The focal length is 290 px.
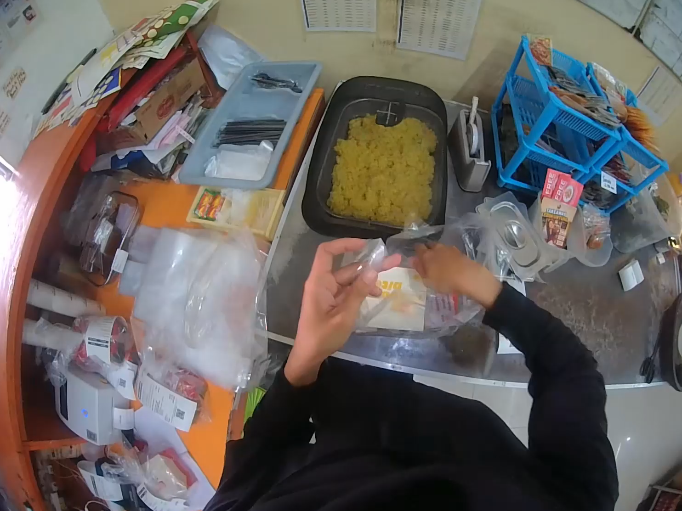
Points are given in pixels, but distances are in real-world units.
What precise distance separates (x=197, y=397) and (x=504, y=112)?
3.642 feet

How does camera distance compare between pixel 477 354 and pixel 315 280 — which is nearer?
pixel 315 280

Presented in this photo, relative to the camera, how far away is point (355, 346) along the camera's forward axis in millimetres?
576

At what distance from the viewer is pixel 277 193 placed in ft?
2.026

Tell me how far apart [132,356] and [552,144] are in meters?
1.182

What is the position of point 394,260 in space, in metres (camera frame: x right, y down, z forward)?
(0.057, 0.005, 0.302)

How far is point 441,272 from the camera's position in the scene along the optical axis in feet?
1.262

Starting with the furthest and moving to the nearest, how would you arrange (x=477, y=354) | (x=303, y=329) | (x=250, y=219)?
(x=250, y=219) → (x=477, y=354) → (x=303, y=329)

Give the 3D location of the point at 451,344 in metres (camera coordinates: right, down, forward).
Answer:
(0.229, 0.187, 0.544)

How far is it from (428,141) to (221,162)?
0.554 m

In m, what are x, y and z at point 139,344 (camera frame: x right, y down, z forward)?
(-0.429, 0.189, 0.469)

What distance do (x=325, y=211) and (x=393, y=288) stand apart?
227 millimetres

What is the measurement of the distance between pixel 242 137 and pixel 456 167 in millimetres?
576

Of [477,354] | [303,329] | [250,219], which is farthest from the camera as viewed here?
[250,219]

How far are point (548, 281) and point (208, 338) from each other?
820 mm

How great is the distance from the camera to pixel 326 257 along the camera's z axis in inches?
11.79

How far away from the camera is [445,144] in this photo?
26.54 inches

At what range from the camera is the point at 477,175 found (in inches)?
23.28

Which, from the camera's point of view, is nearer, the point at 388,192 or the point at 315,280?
the point at 315,280

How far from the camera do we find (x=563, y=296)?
0.546 meters

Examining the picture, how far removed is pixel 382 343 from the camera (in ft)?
1.863

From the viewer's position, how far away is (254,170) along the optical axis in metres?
0.663
